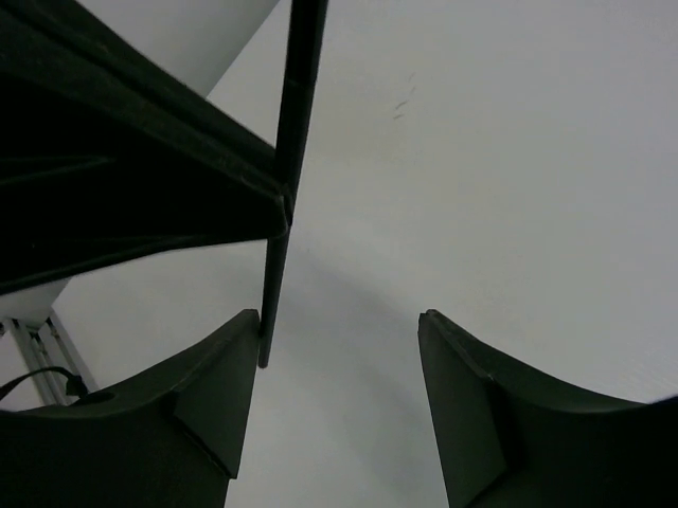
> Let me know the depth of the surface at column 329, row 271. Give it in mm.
approx. 424 millimeters
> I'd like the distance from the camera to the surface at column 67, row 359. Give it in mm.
approx. 564 millimeters
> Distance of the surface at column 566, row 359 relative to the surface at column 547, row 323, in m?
approx. 0.029 meters
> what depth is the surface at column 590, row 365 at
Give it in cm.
approx. 29.2 centimeters
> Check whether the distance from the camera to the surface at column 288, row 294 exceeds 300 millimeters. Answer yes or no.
yes
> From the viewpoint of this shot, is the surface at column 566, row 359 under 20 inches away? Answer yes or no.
yes
